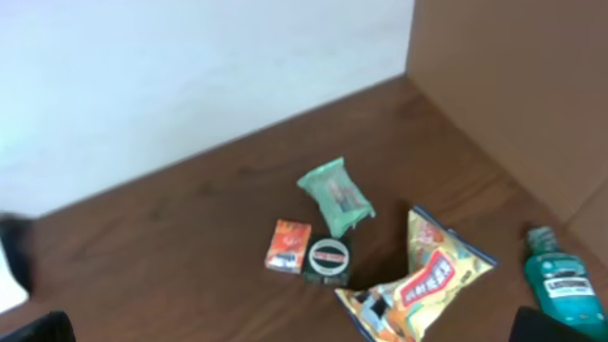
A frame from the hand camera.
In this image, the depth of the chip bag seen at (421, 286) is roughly 51.3 centimeters.
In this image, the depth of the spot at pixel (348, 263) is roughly 60.1 centimeters.
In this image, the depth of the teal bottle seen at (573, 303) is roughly 53.8 centimeters.
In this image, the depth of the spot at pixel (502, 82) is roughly 64.9 centimeters.
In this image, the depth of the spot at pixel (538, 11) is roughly 54.7 centimeters.
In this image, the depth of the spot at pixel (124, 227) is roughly 67.5 centimeters.
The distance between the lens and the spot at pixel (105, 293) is 60.5 centimeters.
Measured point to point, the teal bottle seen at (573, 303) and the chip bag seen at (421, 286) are 20.2 centimeters apart.
